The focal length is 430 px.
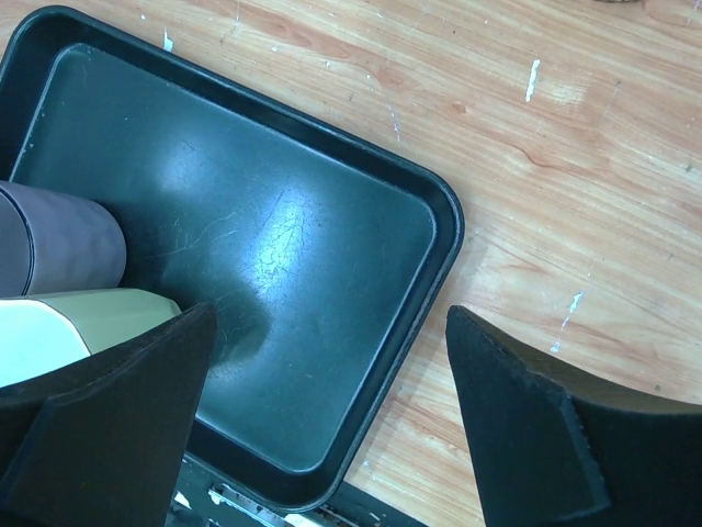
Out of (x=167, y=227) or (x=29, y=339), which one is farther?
(x=167, y=227)

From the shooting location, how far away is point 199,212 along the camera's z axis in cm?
30.4

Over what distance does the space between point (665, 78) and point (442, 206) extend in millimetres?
155

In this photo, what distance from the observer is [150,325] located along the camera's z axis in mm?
249

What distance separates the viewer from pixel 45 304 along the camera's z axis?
19.8 centimetres

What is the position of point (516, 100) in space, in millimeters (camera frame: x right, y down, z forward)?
(107, -102, 269)

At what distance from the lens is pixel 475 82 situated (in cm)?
27.3

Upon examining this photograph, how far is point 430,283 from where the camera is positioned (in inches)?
10.24

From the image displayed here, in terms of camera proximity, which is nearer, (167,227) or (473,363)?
(473,363)

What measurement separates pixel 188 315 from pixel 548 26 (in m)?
0.28

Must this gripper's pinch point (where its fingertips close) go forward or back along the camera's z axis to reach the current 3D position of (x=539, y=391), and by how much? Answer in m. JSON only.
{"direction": "back", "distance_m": 0.069}

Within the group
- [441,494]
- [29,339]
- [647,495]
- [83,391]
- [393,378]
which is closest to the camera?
[647,495]

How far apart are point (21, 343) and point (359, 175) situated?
0.679 feet

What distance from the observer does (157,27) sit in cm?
30.5

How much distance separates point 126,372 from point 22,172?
325mm

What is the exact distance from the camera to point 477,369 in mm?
116

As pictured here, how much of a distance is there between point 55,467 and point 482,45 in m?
0.30

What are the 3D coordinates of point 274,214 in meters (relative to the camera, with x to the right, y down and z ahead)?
(-0.050, -0.032, 0.295)

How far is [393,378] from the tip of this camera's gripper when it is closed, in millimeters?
129

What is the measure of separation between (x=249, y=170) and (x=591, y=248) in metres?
0.23

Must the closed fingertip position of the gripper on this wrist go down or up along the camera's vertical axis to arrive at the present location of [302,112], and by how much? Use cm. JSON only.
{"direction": "up", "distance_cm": 11.3}

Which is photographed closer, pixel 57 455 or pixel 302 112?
pixel 57 455

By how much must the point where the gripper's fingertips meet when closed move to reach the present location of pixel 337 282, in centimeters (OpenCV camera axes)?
(-0.1, -0.5, 14.1)

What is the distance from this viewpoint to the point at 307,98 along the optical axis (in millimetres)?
290

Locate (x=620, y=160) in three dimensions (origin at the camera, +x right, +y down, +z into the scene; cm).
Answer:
(16.9, -6.2, 26.1)

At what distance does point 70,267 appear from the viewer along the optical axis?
261mm

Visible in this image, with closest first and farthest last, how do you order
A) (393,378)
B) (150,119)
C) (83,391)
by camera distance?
1. (83,391)
2. (393,378)
3. (150,119)
